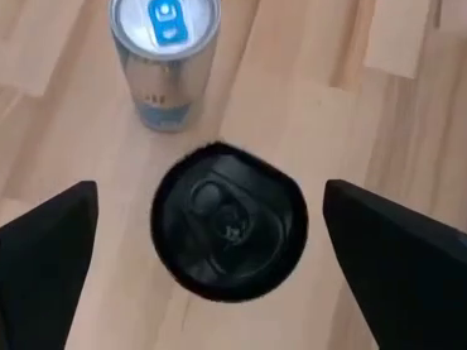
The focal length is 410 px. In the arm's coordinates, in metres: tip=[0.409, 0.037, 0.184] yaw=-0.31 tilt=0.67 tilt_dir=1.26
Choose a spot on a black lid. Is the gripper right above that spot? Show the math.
Black lid: at (229, 206)
Spot straight below the gripper: (208, 208)
Error right in the picture ≈ 0.007 m
Error up in the picture ≈ 0.000 m
Picture right, in the arm's axes = (cos(yaw), sin(yaw)) = (cos(-0.31), sin(-0.31)) = (0.952, -0.305)
Picture up, in the arm's axes = (-sin(yaw), cos(yaw)) = (0.305, 0.952)
Move = error right × picture right + error up × picture up = 0.007 × (0.952, -0.305) + 0.000 × (0.305, 0.952) = (0.007, -0.002) m
New position = tip + move = (0.409, 0.037) + (0.007, -0.002) = (0.416, 0.035) m
Distance to move = √(0.007² + (-0.002)²) = 0.007 m
Lined up (within 0.02 m)? 0.007 < 0.02, so yes
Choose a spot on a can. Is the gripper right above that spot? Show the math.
Can: at (164, 1)
Spot straight below the gripper: (208, 208)
Error right in the picture ≈ -0.017 m
Error up in the picture ≈ 0.095 m
Picture right, in the arm's axes = (cos(yaw), sin(yaw)) = (cos(-0.31), sin(-0.31)) = (0.952, -0.305)
Picture up, in the arm's axes = (-sin(yaw), cos(yaw)) = (0.305, 0.952)
Move = error right × picture right + error up × picture up = -0.017 × (0.952, -0.305) + 0.095 × (0.305, 0.952) = (0.013, 0.096) m
New position = tip + move = (0.409, 0.037) + (0.013, 0.096) = (0.422, 0.133) m
Distance to move = √(0.013² + 0.096²) = 0.097 m
Lined up (within 0.02 m)? 0.097 ≥ 0.02, so no
